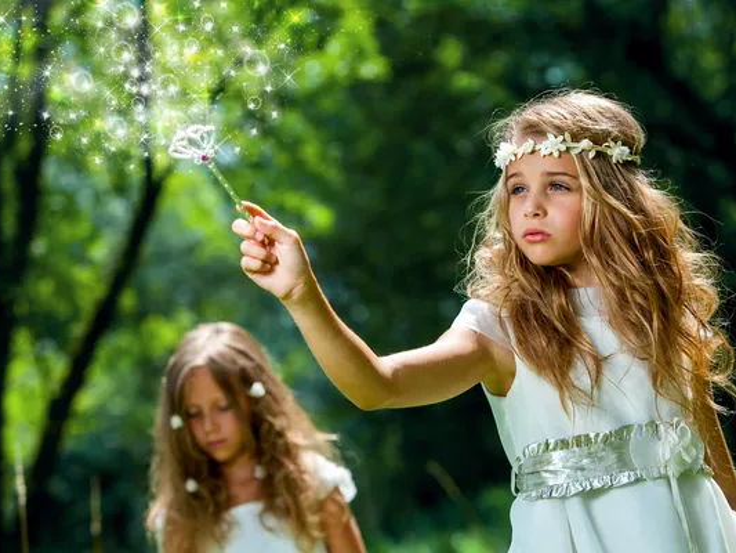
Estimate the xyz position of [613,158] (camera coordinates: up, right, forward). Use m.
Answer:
(0.26, 0.54, 2.42)

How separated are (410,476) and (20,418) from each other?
508cm

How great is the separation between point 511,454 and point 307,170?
7316 millimetres

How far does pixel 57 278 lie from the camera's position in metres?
9.31

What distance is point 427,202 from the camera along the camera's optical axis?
446 inches

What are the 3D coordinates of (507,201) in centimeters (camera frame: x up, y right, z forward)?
(16, 30, 240)

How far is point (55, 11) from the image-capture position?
306cm

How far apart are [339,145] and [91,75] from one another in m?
9.52

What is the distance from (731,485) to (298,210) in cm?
669

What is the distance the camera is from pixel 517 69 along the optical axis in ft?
31.5

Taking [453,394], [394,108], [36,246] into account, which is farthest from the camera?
[394,108]

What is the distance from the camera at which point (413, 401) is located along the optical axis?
2017 millimetres

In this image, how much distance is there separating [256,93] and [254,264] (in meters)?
0.64

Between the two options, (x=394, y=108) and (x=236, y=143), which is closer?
(x=236, y=143)

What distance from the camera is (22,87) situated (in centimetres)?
292

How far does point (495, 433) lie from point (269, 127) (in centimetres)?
932

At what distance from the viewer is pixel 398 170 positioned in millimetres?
11732

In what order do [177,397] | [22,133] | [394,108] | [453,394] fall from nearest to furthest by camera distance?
[453,394]
[177,397]
[22,133]
[394,108]

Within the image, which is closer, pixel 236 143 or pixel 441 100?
pixel 236 143

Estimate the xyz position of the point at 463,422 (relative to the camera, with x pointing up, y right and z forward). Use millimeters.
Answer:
(-1917, 1254, 14561)

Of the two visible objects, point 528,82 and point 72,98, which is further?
point 528,82

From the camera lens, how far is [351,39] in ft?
26.7

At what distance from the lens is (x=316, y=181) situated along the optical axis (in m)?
11.5
